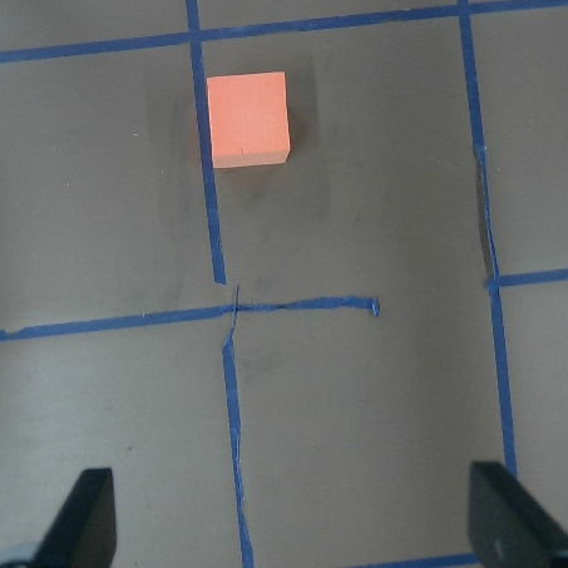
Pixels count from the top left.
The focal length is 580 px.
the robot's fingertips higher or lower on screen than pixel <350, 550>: Higher
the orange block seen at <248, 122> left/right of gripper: Left
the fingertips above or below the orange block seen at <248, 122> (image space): Below
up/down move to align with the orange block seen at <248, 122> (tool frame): Up 140 millimetres
